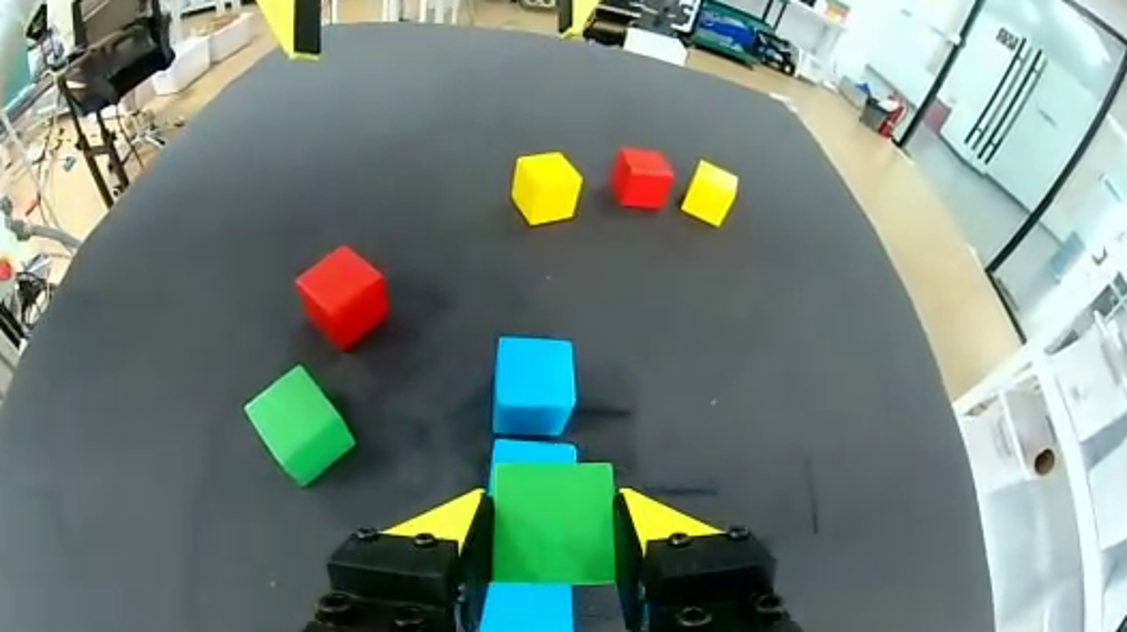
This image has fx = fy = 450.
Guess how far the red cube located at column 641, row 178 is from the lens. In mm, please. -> 278 mm.
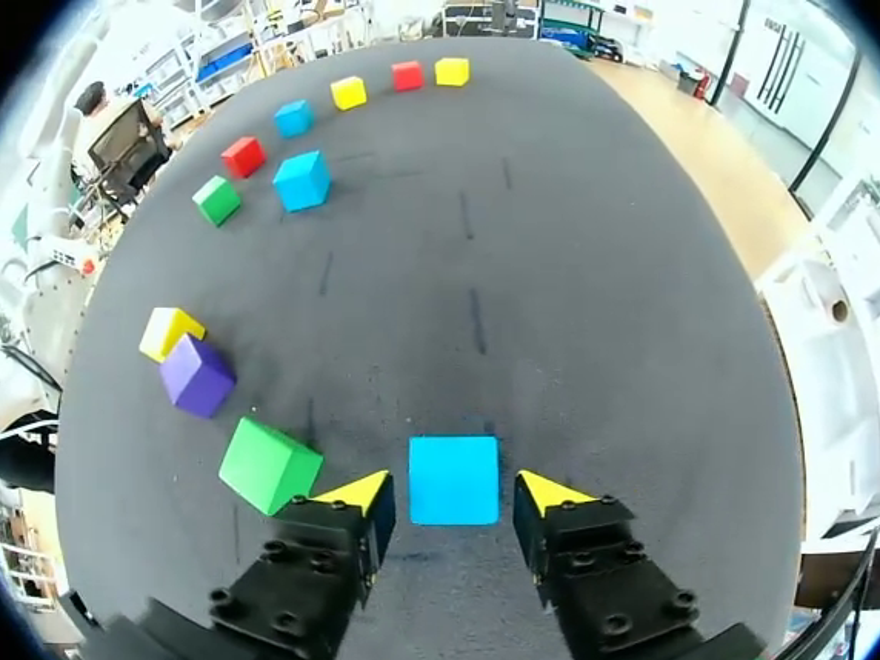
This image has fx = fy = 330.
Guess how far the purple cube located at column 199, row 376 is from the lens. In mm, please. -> 119 mm.
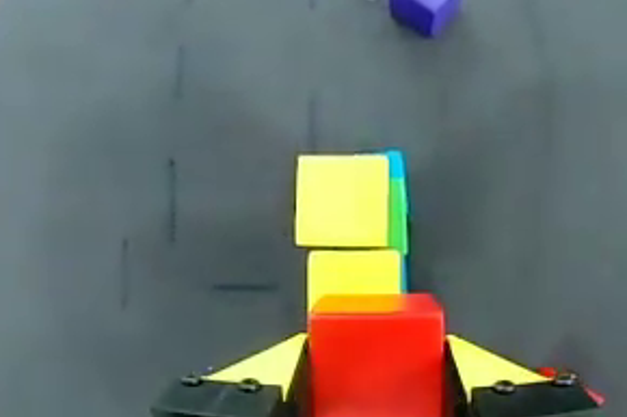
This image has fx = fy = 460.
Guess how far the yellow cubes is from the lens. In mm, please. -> 150 mm.
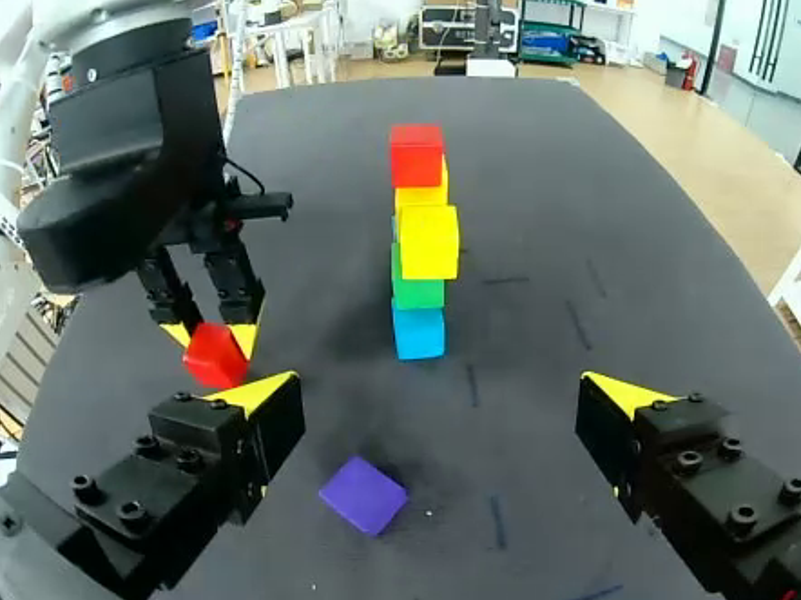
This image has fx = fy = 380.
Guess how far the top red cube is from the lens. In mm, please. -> 217 mm.
